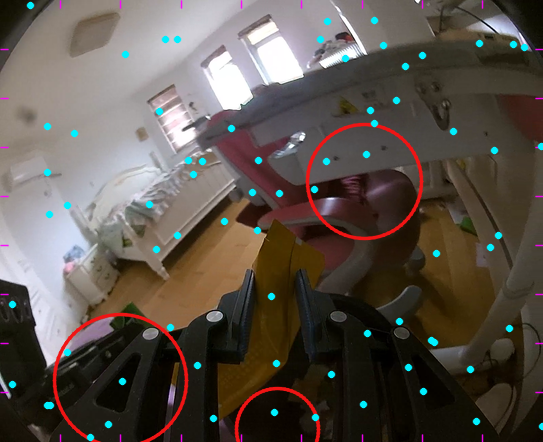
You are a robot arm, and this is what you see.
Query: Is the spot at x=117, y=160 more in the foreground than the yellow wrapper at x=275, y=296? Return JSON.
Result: {"estimate": false}
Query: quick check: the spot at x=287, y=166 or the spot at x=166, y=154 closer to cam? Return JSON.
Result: {"estimate": "spot at x=287, y=166"}
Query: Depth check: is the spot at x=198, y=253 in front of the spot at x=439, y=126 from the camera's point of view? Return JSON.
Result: {"estimate": false}
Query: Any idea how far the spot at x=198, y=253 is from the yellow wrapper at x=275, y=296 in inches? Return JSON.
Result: {"estimate_in": 70.8}
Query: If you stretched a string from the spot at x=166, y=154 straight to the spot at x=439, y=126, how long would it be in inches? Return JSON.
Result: {"estimate_in": 173.9}
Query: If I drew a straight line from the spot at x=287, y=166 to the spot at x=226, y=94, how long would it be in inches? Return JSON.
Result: {"estimate_in": 151.5}
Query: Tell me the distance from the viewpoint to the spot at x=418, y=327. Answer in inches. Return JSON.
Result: {"estimate_in": 20.9}
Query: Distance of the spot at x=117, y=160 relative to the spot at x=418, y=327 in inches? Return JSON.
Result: {"estimate_in": 170.8}
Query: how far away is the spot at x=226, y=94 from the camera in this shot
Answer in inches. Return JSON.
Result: {"estimate_in": 127.1}
